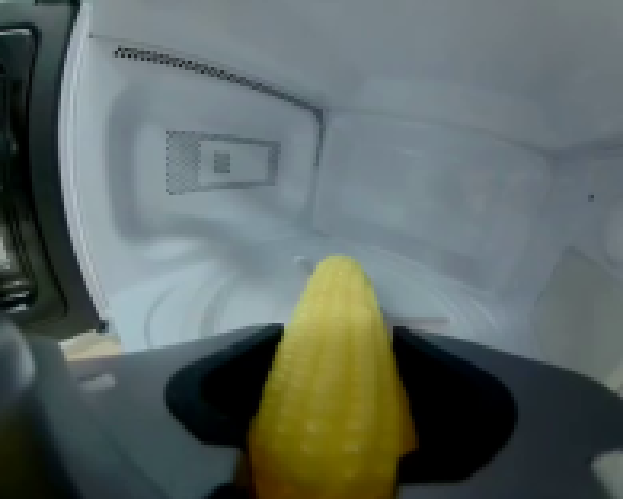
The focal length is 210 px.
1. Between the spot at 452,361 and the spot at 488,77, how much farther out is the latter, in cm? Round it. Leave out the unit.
4
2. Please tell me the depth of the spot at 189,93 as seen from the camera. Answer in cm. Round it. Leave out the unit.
13
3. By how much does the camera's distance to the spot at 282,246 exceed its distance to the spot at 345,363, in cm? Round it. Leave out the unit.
18
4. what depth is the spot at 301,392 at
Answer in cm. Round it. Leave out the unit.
7
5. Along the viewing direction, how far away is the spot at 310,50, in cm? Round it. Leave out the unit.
12
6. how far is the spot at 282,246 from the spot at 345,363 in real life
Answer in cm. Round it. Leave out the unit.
19
